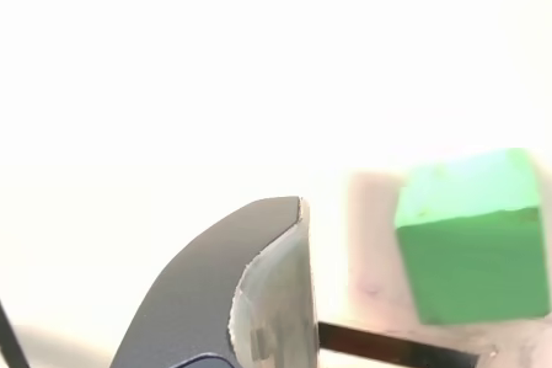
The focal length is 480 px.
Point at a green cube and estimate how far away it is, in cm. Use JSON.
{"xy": [471, 203], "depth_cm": 13.8}
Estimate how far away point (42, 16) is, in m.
0.177
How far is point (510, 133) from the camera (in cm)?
15.6
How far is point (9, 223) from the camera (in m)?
0.244
